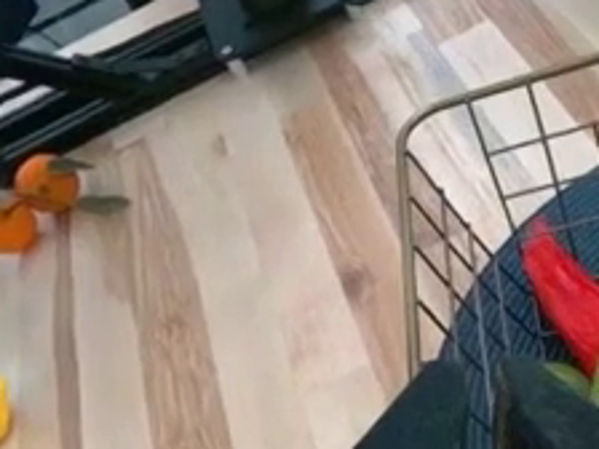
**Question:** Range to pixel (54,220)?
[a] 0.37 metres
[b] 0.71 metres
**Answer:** [b]

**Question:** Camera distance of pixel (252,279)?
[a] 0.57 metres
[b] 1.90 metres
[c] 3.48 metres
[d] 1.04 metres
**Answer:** [a]

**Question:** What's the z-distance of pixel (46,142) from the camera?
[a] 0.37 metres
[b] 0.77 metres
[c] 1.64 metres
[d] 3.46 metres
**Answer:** [b]

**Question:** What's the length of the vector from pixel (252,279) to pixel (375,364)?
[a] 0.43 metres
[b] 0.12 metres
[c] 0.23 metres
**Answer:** [b]

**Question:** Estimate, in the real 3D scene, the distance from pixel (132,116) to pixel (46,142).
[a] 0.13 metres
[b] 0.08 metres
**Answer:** [b]

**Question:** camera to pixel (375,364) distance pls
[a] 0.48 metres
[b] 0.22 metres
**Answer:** [a]

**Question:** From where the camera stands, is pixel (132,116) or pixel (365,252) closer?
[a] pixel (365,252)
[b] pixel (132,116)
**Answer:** [a]

